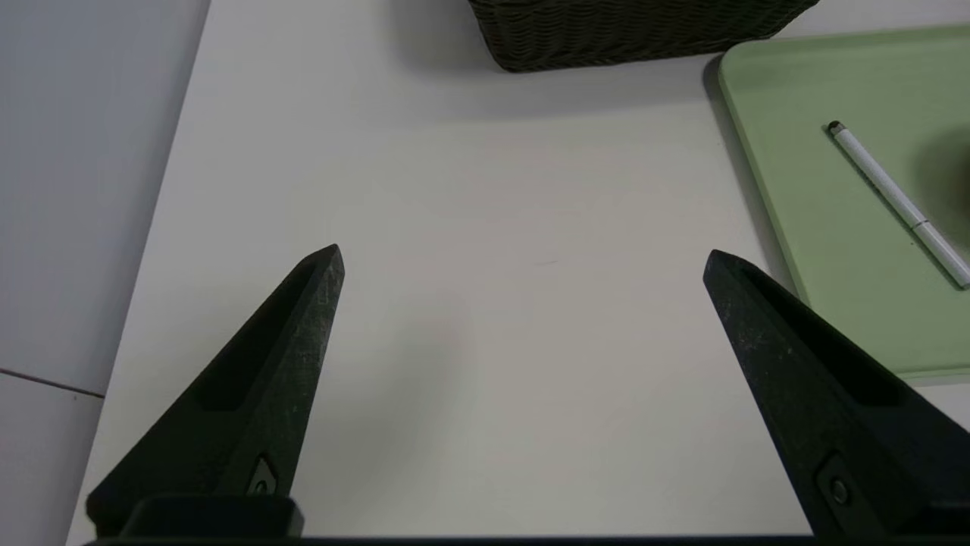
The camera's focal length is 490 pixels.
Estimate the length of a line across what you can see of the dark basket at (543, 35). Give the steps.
Physical span ≈ 22.7 cm
Edge pixels: (483, 36), (771, 36)
Span in the image = 771 - 483 = 288 px
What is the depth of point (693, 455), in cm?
26.3
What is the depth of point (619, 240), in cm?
32.1
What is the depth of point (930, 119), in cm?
34.8
